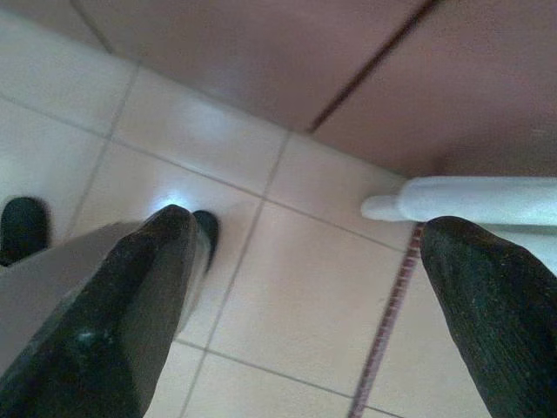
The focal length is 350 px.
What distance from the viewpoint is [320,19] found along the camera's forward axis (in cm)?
29.8

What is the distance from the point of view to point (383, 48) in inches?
11.80

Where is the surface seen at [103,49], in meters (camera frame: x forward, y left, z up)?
(0.598, 0.298, 0.264)

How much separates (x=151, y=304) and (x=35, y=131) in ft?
2.258

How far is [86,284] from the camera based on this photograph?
0.206ft

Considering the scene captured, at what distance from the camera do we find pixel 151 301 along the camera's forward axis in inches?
2.69

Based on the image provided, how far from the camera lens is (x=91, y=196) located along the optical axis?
0.618 metres

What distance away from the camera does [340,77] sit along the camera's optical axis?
14.95 inches

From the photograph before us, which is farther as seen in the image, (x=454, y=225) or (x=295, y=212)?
(x=295, y=212)

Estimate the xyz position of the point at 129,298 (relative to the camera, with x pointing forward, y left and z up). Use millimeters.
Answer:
(61, 26, -16)

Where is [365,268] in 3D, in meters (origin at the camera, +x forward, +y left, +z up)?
(0.652, -0.163, -0.122)

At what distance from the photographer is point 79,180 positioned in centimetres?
61.4

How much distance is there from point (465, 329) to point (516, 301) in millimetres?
19

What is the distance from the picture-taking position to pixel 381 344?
0.674 metres

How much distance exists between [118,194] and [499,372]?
0.647 metres

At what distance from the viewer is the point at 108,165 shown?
0.620 metres

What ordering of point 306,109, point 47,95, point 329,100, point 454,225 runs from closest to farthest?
point 454,225
point 329,100
point 306,109
point 47,95

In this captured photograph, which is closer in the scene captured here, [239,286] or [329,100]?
[329,100]

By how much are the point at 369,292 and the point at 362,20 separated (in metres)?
0.500

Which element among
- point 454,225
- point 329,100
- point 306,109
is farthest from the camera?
point 306,109

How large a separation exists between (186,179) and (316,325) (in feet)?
1.175

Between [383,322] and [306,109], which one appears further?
[383,322]

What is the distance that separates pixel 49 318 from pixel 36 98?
699mm
